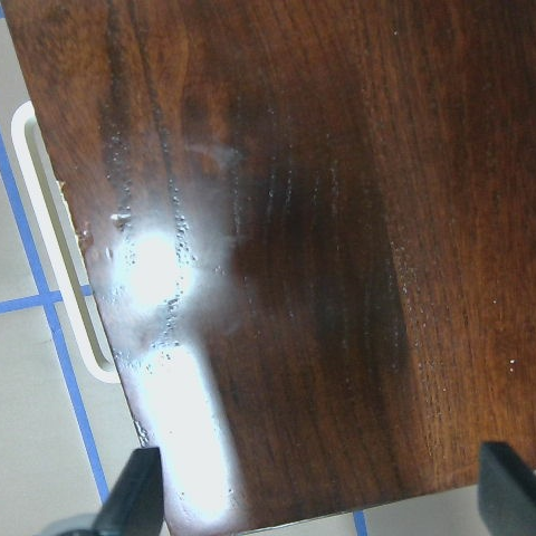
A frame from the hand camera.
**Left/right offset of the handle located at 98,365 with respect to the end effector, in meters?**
0.119 to the left

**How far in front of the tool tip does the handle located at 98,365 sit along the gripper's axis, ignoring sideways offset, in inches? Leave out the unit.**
5.8

